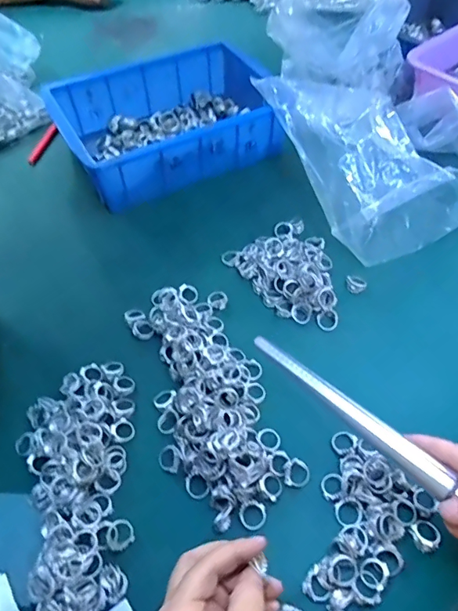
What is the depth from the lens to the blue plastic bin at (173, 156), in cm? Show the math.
Opposite edges: (68, 144), (269, 74)
Real span across the view ≈ 30.3 cm
Apparent span = √((269 - 68)² + (144 - 74)²) = 213 px
Focal length ≈ 460 px
Depth = focal length · real span / apparent span = 460 · 30.3 / 213 = 65.4 cm
